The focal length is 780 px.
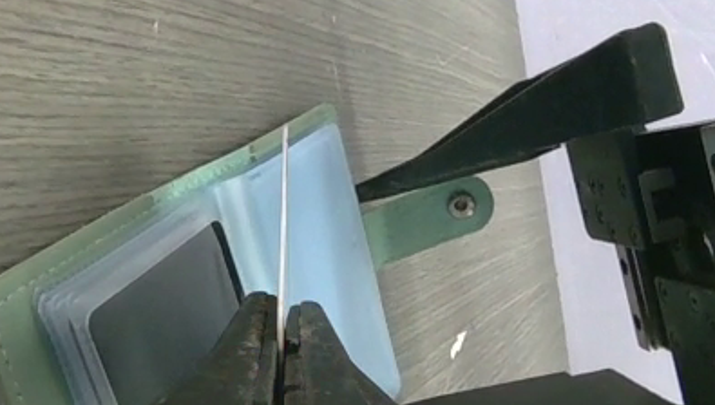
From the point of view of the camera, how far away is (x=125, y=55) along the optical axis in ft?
0.58

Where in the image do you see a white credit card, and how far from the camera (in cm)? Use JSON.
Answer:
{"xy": [283, 210], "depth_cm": 21.1}

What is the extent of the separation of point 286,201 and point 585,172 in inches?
4.22

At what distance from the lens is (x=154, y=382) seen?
14.5cm

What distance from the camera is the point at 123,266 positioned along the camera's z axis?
0.15 m

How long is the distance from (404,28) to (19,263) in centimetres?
25.8

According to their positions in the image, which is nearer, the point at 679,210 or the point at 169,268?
the point at 169,268

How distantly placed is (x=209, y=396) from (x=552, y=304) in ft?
1.75

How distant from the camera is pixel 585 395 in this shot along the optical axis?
253 millimetres

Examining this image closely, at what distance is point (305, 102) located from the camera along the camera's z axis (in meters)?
0.26

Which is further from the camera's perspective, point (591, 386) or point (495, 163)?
point (591, 386)

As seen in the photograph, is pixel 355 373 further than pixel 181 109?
No

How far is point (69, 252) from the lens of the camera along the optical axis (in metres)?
0.15

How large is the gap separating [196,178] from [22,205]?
0.06 metres

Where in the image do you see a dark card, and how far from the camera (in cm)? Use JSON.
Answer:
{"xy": [160, 313], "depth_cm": 15.2}

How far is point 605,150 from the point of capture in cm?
24.3

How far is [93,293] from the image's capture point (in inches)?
5.50

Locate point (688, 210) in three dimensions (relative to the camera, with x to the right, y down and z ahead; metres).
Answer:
(0.092, 0.002, 0.226)

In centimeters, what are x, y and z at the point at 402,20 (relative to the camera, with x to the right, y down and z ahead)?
(2.0, -8.3, 36.6)
